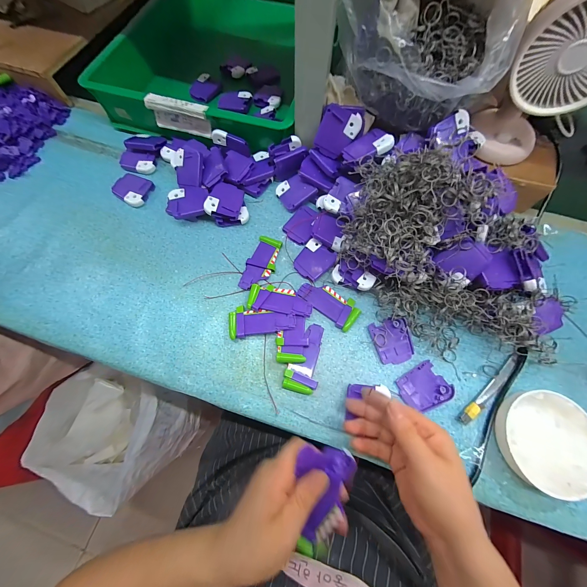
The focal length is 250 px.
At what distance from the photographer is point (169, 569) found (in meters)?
0.224

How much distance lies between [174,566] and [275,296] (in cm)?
28.5

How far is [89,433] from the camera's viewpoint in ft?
2.159

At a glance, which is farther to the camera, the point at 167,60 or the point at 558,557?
the point at 558,557

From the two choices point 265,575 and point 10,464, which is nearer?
point 265,575

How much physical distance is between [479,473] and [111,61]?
32.07 inches

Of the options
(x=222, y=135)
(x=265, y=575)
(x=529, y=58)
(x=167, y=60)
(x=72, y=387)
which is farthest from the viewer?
(x=72, y=387)

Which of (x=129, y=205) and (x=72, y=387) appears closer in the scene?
(x=129, y=205)

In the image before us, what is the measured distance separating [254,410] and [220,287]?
17.7cm

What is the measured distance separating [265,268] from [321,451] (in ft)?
0.790

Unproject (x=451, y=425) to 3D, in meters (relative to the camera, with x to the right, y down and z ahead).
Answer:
(0.195, 0.163, 0.312)

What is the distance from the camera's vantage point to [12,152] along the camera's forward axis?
421 millimetres

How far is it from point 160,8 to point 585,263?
878 mm

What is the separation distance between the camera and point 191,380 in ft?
1.079

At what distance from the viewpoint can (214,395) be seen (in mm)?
322

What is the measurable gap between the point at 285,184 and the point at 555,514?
540mm

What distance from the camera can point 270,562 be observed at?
0.203 m

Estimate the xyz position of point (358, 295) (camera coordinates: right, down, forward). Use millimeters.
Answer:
(95, 3, 371)

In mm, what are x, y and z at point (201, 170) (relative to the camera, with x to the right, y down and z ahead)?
(-146, -195, 402)

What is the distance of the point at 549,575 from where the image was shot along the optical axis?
31.46 inches

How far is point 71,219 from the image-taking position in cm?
40.4

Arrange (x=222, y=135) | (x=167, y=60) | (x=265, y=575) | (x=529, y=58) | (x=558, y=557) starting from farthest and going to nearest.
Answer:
(x=558, y=557), (x=167, y=60), (x=222, y=135), (x=529, y=58), (x=265, y=575)

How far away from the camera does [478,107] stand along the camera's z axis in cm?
43.8
